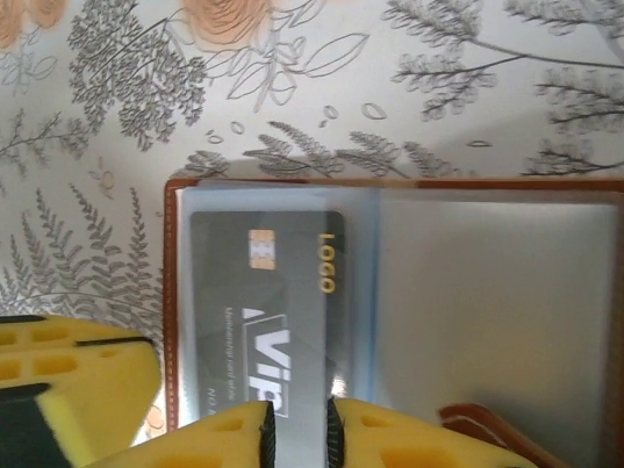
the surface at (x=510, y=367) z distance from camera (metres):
0.099
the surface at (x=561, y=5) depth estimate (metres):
0.100
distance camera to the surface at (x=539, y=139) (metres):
0.104
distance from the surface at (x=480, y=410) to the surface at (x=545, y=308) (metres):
0.027
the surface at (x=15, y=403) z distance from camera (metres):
0.097
